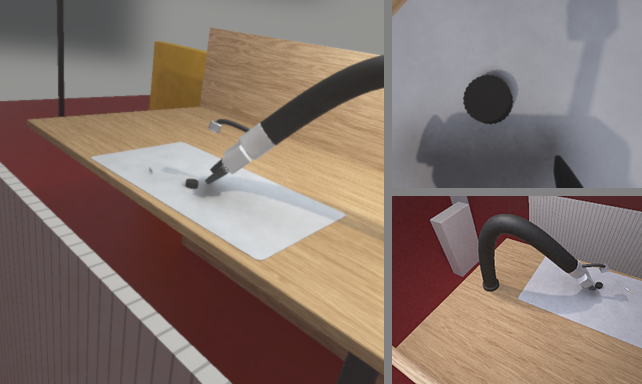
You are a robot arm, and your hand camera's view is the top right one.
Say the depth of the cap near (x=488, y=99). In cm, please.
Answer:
Around 14.5cm.
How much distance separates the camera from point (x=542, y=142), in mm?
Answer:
151mm or so.
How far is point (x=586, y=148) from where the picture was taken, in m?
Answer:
Approximately 0.147m.
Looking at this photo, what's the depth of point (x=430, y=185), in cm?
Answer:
I'd estimate 15.0cm.
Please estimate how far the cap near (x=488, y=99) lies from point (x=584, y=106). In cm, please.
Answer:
I'd say 7.6cm.
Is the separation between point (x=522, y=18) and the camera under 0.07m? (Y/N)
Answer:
N
